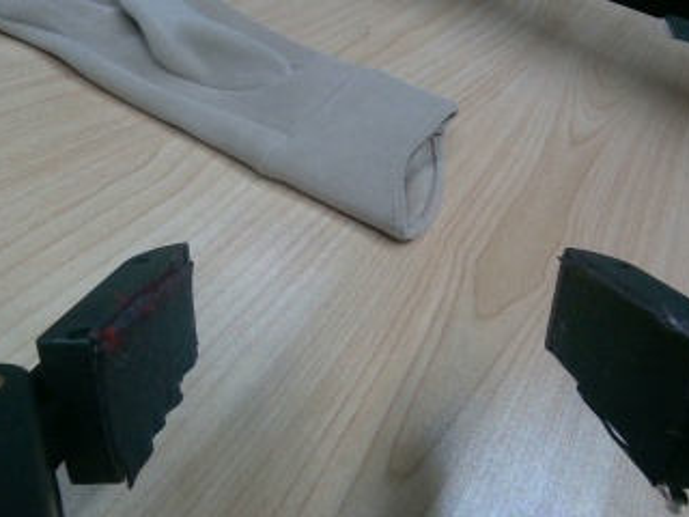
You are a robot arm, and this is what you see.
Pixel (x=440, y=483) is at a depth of eleven centimetres.
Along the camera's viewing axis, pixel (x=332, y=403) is twelve centimetres out.
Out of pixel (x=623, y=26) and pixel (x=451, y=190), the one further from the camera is pixel (x=623, y=26).
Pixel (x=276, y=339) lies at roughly thirteen centimetres from the camera.
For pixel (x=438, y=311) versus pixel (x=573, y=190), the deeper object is pixel (x=573, y=190).
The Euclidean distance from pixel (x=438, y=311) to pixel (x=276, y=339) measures five centimetres.
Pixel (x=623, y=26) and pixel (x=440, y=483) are thirty-seven centimetres apart.
